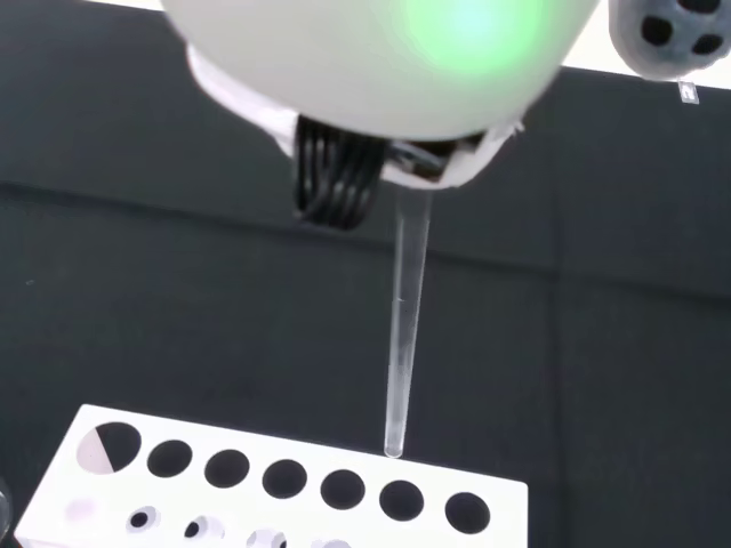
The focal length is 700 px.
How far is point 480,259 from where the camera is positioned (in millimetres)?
578

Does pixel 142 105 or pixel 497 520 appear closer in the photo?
pixel 497 520

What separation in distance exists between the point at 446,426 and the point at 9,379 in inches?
11.56

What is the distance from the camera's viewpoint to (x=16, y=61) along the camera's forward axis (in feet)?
2.426

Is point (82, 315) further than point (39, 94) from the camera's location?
No

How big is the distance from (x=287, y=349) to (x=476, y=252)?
18.5 centimetres

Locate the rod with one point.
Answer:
(402, 344)

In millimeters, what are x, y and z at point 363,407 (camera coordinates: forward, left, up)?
(474, 3, -90)

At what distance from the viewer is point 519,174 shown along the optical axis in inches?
25.98

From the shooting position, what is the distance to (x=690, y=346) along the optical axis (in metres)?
0.528

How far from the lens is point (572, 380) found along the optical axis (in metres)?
0.499

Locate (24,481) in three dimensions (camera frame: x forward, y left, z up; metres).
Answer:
(0.423, 0.207, -0.124)

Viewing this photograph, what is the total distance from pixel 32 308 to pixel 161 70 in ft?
1.101

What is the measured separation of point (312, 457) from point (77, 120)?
476 mm

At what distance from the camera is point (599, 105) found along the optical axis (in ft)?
2.458

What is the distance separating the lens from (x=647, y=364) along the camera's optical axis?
514 mm

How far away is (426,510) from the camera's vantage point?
33.5 cm

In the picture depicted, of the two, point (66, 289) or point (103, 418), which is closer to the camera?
point (103, 418)
